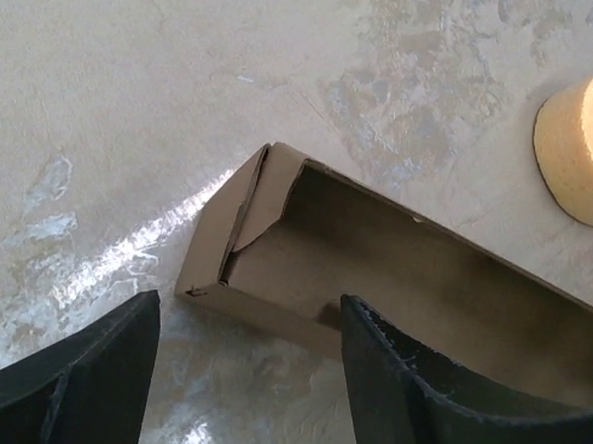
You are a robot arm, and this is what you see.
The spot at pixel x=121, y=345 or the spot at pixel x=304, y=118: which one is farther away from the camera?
spot at pixel x=304, y=118
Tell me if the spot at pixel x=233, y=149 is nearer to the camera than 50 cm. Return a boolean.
true
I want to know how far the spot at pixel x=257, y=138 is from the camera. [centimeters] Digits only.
25.9
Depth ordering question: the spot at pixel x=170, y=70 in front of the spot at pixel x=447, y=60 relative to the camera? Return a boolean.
true
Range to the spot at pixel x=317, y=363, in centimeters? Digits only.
24.5
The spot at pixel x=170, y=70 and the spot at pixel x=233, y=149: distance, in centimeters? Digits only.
5.3
